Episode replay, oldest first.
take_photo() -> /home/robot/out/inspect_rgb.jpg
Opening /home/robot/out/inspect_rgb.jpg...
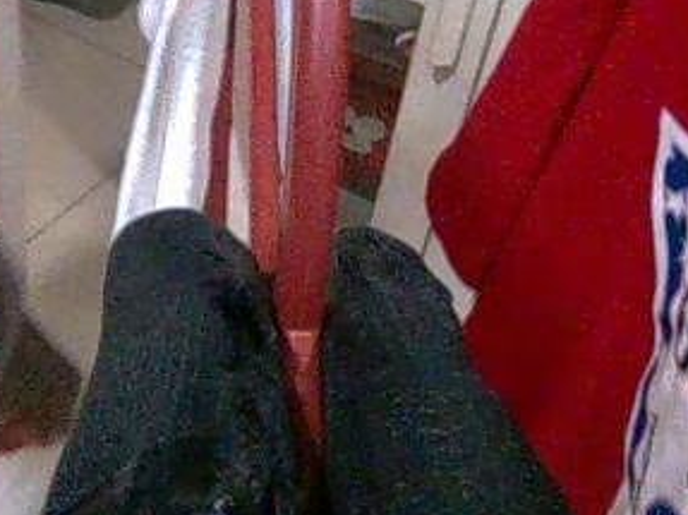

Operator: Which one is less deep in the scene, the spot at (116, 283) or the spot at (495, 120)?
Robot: spot at (116, 283)
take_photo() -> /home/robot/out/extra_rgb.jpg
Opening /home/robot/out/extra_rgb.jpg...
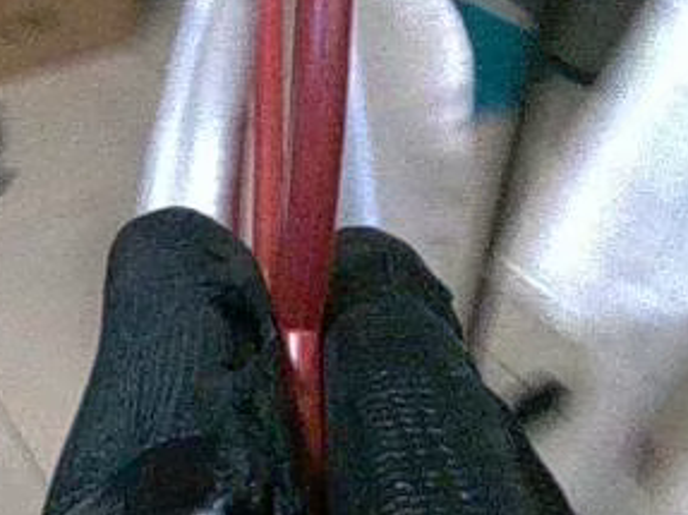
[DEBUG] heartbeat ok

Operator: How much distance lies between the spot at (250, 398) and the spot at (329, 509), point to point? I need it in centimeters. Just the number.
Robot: 0.9
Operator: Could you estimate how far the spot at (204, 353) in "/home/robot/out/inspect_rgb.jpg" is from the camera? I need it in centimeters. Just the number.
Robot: 7.0
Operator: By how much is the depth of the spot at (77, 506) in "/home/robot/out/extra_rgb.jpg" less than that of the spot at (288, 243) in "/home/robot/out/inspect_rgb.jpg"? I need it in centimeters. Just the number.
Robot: 2.1
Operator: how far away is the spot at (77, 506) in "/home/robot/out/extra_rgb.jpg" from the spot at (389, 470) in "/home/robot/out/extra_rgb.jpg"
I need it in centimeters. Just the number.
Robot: 2.0
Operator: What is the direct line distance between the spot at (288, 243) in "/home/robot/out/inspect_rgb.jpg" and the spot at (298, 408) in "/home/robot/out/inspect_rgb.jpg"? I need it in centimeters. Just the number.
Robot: 1.4
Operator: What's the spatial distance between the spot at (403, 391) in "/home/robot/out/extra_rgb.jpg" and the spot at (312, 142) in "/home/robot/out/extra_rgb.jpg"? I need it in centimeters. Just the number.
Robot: 2.2
